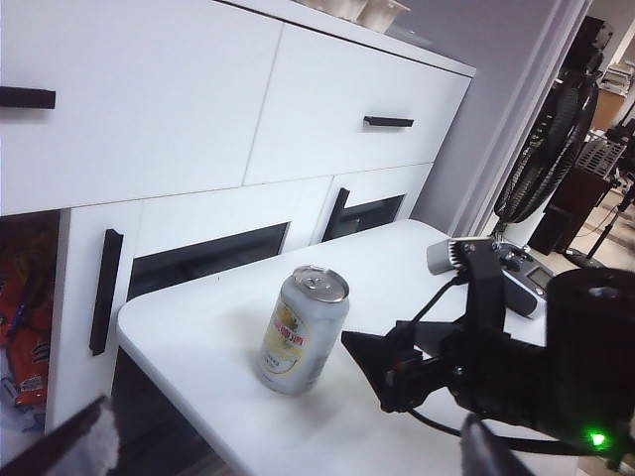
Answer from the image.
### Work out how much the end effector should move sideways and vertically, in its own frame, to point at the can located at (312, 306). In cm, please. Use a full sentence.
Aligning the claw with the can located at (312, 306) in the gripper's own frame takes 1 centimeter to the left and 16 centimeters down.

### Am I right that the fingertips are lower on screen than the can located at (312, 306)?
Yes.

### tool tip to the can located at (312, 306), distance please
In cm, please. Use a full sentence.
From the fingertips, the distance to the can located at (312, 306) comes to 29 centimeters.

